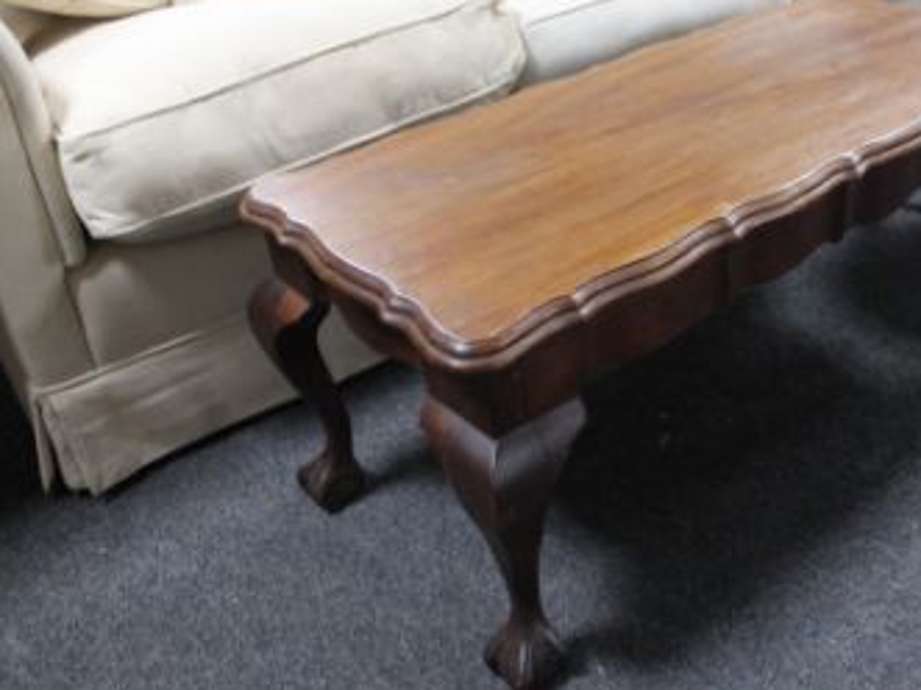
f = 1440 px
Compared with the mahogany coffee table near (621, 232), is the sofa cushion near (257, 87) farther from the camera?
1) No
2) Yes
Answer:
2
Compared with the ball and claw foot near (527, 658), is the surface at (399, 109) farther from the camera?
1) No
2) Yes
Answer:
2
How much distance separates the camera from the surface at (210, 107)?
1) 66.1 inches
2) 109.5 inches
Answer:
1
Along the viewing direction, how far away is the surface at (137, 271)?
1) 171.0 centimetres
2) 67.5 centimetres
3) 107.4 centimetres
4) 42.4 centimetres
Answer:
1
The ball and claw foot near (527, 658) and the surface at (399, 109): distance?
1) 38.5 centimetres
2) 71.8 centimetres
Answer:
2
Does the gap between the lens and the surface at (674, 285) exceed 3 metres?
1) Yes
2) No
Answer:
2
